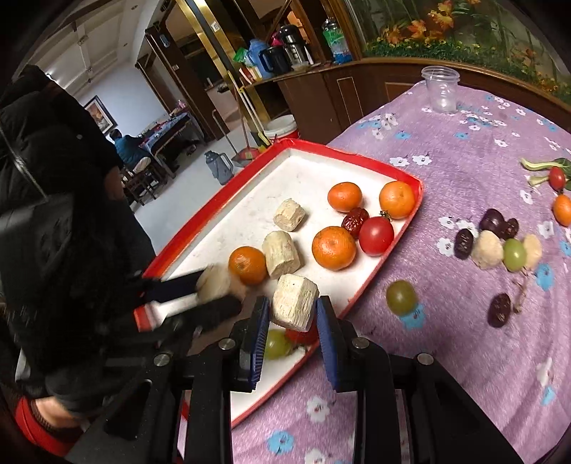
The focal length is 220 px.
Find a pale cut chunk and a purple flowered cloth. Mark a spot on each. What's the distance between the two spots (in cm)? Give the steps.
Pale cut chunk: pixel (294, 302), depth: about 11.2 cm
Purple flowered cloth: pixel (464, 150), depth: about 21.4 cm
Difference in the image plane: about 29.0 cm
Depth difference = 21.4 - 11.2 = 10.2 cm
Total distance = sqrt(difference in the image plane^2 + depth difference^2) = sqrt(29.0^2 + 10.2^2) = 30.7 cm
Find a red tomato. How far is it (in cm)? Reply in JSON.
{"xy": [375, 236], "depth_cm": 16.6}
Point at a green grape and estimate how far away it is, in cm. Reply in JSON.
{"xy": [400, 297], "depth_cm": 14.0}
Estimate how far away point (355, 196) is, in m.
0.20
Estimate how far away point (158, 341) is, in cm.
9.1
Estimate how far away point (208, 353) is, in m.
0.07
